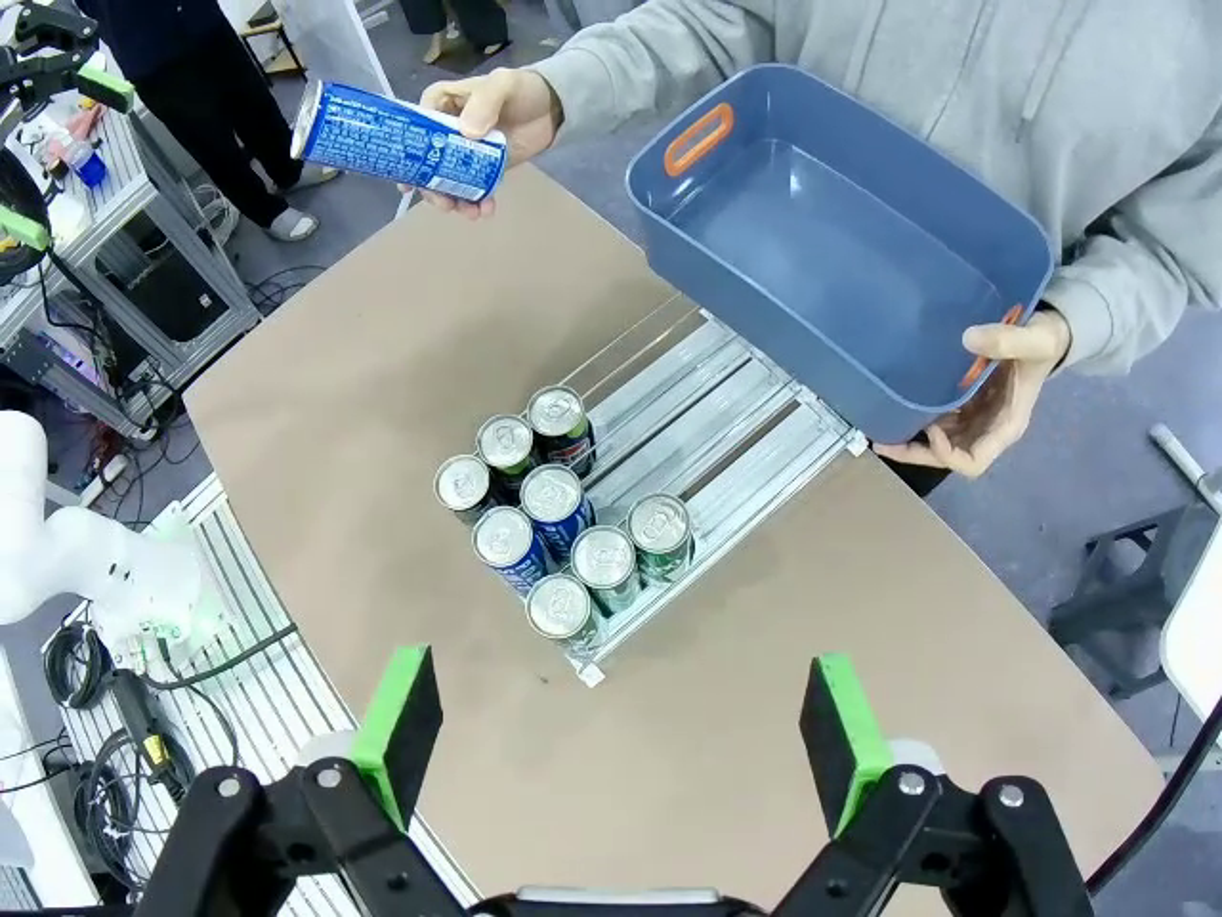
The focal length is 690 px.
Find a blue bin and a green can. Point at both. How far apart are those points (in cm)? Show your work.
Blue bin: at (804, 218), depth ≈ 54.2 cm
Green can: at (659, 520), depth ≈ 55.0 cm
Offset across the image ≈ 28.3 cm
Depth offset = 55.0 − 54.2 = 0.8 cm
Distance = √(offset across the image² + depth offset²) = √(28.3² + 0.8²) = 28.3 cm
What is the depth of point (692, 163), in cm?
51.3
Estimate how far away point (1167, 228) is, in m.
0.397
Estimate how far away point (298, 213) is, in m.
2.053
